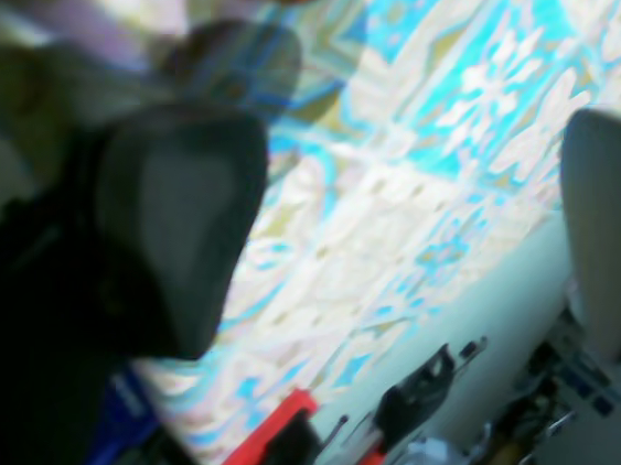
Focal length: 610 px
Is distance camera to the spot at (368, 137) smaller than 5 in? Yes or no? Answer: no
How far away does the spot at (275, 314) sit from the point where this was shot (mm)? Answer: 244 mm
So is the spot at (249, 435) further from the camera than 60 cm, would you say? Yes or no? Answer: no
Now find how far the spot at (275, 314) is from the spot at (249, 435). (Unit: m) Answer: 0.105 m
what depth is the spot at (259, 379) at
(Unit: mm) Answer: 279 mm
